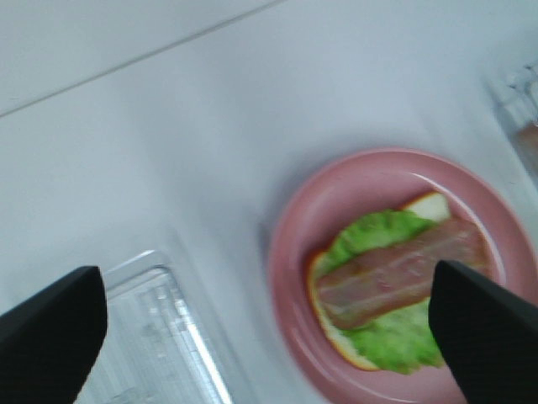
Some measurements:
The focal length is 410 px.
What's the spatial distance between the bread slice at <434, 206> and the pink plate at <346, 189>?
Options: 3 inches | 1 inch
3 inches

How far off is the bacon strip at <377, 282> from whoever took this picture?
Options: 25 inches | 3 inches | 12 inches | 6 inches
12 inches

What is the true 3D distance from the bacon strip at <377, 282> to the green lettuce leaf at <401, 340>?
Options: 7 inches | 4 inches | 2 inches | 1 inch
2 inches

